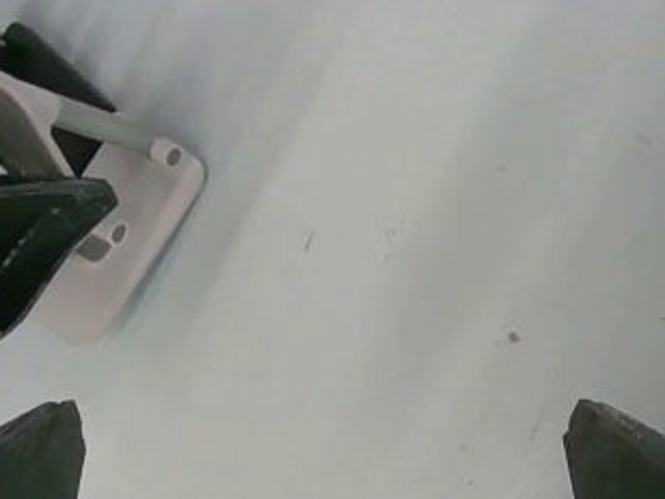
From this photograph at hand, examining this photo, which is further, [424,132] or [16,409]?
[16,409]

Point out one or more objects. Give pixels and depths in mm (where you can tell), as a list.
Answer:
- stand (109,232)
- bare table (320,426): 359 mm

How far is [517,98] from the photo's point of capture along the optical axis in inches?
13.57

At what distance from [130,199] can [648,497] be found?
1.175 feet

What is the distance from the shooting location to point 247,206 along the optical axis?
0.405 meters

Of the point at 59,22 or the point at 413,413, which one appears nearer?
the point at 413,413

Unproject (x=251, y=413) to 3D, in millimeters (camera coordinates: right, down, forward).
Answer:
(-37, 75, 378)

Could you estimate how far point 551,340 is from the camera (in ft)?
1.037

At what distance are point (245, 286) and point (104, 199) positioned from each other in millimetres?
74

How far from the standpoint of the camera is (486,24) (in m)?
0.359

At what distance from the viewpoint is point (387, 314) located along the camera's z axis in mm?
354

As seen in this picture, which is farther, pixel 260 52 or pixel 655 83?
pixel 260 52

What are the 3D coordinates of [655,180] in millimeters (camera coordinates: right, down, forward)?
(117, -25, 309)

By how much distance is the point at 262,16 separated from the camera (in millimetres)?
424

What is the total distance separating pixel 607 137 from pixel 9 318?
24.3 cm

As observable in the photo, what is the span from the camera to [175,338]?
0.410 meters

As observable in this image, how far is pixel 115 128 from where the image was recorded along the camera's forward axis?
0.407 metres

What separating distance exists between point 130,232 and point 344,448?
16.1cm
